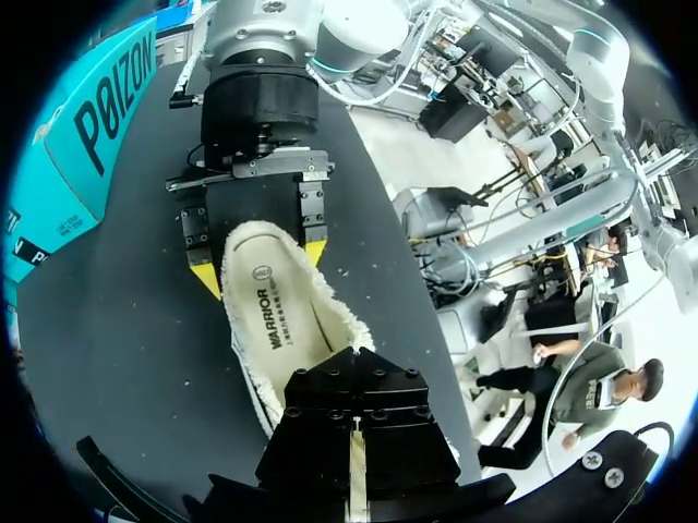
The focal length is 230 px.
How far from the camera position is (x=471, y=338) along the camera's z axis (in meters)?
0.865

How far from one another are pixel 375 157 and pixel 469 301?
1.071m

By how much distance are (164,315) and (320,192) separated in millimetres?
184

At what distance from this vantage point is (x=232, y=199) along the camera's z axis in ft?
0.704

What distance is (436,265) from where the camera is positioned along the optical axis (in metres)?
1.031

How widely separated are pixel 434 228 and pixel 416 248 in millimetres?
127

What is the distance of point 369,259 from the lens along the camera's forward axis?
27.0cm

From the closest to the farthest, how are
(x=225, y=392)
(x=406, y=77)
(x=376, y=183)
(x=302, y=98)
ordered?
1. (x=302, y=98)
2. (x=225, y=392)
3. (x=376, y=183)
4. (x=406, y=77)

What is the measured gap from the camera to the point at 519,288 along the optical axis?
0.917 metres

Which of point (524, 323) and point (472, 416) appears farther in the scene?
point (524, 323)

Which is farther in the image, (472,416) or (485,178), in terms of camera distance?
(485,178)

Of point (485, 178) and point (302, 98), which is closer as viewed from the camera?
point (302, 98)

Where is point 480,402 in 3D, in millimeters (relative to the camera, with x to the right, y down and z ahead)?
(864, 933, 1218)

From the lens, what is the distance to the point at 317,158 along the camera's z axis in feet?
0.543

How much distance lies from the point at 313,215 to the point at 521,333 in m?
2.093

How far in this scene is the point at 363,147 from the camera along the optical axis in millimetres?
332

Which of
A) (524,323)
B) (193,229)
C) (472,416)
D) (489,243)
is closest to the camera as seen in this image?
(193,229)

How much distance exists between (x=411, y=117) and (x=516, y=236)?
1579mm

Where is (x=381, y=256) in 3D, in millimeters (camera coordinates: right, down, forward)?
(32, -13, 279)

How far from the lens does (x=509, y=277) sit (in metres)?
1.644

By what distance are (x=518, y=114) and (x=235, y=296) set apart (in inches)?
185.59

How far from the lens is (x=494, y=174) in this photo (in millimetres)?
2347

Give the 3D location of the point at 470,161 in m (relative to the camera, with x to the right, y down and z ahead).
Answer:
(1.275, -1.170, 2.127)
